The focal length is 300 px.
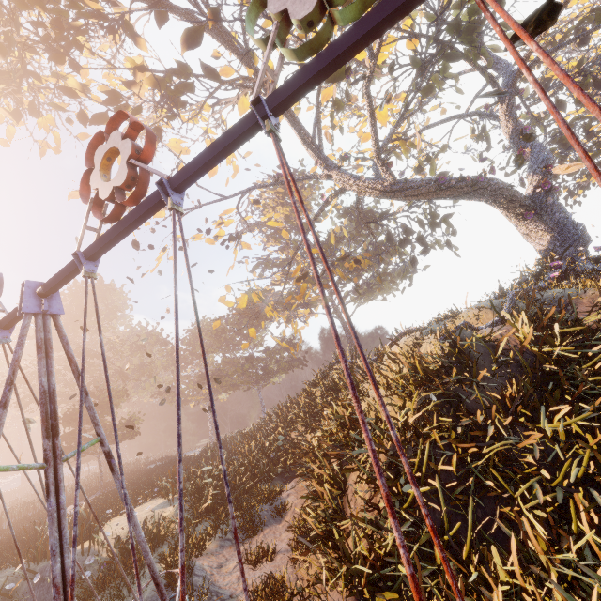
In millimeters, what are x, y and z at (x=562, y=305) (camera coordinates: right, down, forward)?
(6854, 135, 7848)

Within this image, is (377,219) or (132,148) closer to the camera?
(132,148)

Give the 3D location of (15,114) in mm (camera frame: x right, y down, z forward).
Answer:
(-13360, -8738, 14086)

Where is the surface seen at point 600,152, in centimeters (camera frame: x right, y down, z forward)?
(2676, -1319, 2680)

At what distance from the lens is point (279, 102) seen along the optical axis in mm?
2207

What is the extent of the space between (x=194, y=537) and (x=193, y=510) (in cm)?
269

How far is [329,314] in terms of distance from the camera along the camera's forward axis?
4.83 feet

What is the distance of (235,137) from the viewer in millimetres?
2377

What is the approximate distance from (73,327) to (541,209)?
48722 mm

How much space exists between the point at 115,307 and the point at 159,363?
10432 millimetres

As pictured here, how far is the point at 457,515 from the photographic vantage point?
6.14 metres

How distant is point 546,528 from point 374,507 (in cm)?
309

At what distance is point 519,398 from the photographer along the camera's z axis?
20.1 ft

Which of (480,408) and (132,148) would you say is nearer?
(132,148)

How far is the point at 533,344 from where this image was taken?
738 centimetres

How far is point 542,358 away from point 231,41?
1729 cm

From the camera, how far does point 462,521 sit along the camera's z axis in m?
6.06

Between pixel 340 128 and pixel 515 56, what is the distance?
54.4ft

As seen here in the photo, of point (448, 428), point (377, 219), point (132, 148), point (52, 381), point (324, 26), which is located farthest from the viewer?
point (377, 219)

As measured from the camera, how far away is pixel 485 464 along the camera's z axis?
607 centimetres

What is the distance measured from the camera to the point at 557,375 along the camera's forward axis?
658 cm

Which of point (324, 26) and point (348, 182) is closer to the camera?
point (324, 26)

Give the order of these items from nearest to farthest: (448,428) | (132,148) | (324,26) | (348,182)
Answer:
(324,26), (132,148), (448,428), (348,182)
